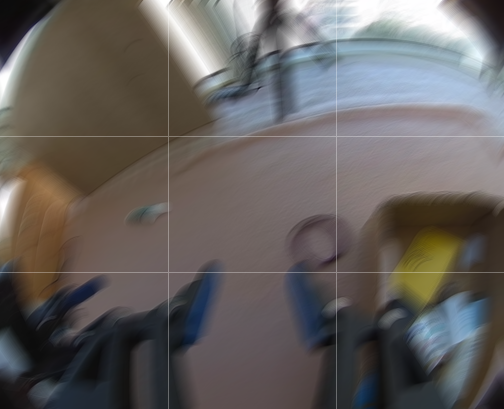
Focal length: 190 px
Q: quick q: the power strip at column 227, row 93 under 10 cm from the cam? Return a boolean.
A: false
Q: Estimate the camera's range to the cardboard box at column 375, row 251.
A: The cardboard box at column 375, row 251 sits about 12.6 cm away.
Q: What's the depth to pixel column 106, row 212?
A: Somewhere near 36.0 cm.
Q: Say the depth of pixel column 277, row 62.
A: 20.1 cm from the camera.
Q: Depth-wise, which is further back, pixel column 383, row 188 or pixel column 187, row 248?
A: It would be pixel column 187, row 248.
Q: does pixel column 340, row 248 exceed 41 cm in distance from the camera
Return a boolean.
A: false
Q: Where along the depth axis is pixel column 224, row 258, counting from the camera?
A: 21.9 cm from the camera.
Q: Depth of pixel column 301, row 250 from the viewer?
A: It's 19.1 cm away.
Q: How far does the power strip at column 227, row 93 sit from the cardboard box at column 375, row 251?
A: My estimate is 34.8 cm.
